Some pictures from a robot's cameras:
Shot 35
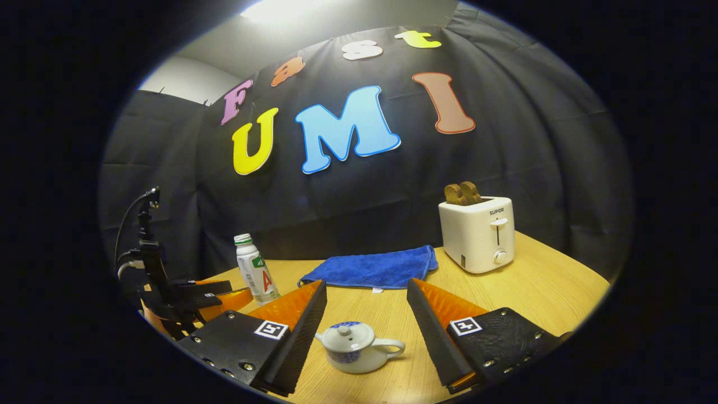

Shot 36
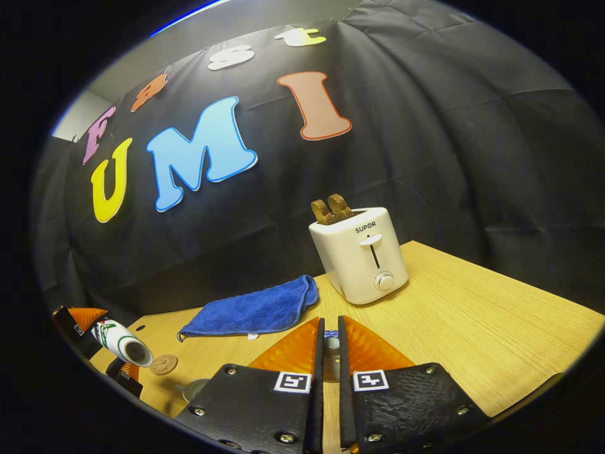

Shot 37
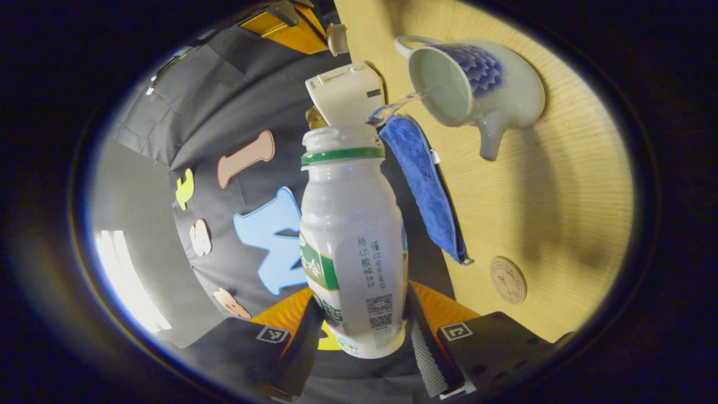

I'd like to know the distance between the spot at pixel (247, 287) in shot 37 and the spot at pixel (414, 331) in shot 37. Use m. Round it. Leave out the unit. 0.83
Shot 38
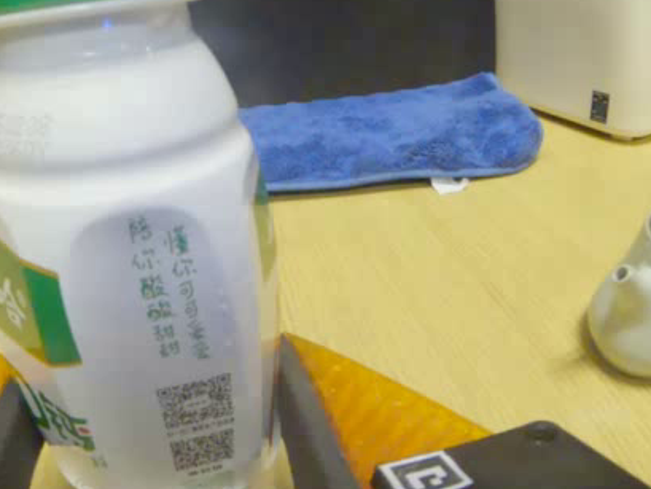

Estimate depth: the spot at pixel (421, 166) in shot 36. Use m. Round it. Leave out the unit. 0.49
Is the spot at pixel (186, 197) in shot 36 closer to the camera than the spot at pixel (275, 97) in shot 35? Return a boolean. True
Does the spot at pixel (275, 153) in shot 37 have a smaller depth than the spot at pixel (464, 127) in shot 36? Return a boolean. False
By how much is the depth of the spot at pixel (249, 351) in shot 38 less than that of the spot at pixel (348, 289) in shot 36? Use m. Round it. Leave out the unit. 0.21
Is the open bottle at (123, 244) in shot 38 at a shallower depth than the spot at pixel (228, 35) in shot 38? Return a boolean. True
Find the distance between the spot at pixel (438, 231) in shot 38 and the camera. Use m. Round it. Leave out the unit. 0.35
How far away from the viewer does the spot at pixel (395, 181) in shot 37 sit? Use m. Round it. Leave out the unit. 0.54
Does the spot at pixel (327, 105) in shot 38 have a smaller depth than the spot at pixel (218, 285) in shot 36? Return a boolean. True
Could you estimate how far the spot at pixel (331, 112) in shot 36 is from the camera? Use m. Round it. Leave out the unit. 0.53
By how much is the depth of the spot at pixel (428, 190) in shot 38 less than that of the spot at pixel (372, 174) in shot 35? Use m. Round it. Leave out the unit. 0.16
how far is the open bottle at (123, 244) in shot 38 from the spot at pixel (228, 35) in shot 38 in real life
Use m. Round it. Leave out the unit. 0.49
